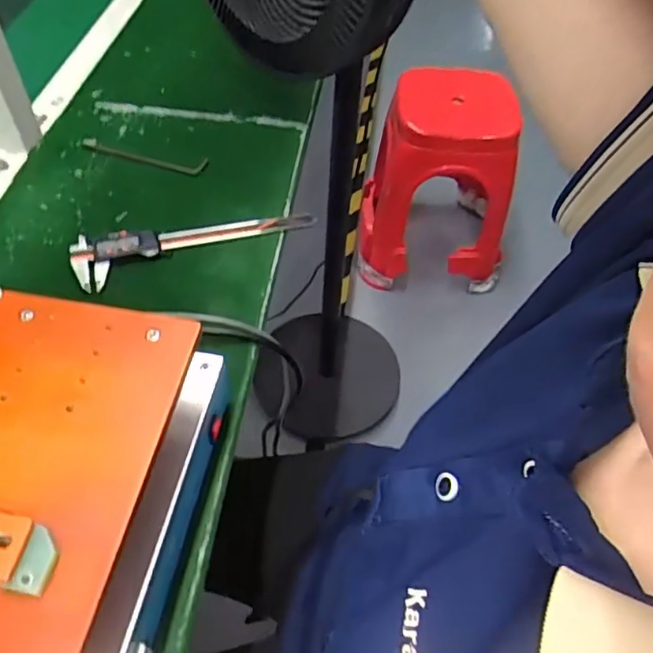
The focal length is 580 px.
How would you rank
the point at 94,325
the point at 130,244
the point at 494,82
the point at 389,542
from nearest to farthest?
the point at 389,542
the point at 94,325
the point at 130,244
the point at 494,82

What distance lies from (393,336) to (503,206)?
1.363ft

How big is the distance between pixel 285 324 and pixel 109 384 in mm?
1008

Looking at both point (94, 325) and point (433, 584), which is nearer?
point (433, 584)

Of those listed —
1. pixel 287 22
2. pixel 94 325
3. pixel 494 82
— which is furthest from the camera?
pixel 494 82

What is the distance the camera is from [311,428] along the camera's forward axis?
123.5 cm

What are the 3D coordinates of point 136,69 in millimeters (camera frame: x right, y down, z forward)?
(-259, -352, 799)

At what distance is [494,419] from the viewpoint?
0.264 metres

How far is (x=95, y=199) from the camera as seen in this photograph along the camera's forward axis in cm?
60.9

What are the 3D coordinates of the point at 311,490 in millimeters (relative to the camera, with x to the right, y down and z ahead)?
(-14, 161, 576)

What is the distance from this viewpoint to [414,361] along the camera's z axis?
1.323 metres

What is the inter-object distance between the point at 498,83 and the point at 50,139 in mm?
927

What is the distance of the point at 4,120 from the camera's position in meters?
0.615

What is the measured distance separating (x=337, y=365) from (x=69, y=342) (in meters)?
0.982

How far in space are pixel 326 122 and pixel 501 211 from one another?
0.836m

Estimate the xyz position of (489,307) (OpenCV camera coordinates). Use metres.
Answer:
(0.402, -0.046, 1.442)

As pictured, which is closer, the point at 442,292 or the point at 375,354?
the point at 375,354

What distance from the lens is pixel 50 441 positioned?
0.324 metres

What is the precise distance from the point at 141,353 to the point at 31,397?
2.61 inches

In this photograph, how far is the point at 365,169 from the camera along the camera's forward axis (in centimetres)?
151.3

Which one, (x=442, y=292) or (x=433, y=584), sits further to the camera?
(x=442, y=292)

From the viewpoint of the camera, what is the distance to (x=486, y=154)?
1242mm

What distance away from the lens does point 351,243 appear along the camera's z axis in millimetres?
1644
